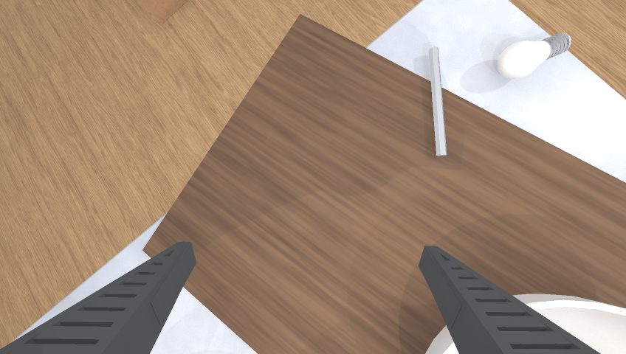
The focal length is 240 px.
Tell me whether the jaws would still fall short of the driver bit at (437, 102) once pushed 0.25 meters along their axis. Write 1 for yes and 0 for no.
0
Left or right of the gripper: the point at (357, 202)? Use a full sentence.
From the hand's current position, the point at (357, 202) is to the right.
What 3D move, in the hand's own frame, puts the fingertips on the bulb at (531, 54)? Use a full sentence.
Reaching the bulb at (531, 54) means the fingers travel 0.146 meters right, 0.072 meters up and 0.105 meters forward.
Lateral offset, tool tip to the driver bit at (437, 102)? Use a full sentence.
Measured left/right from the fingertips, the driver bit at (437, 102) sits 0.095 meters right.
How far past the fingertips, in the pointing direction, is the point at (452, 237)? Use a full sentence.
The gripper's remaining advance to be level with the point at (452, 237) is 0.063 meters.
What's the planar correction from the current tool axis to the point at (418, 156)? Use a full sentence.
To center the point at (418, 156) on the tool axis, the gripper moves 0.082 meters right and 0.002 meters up.
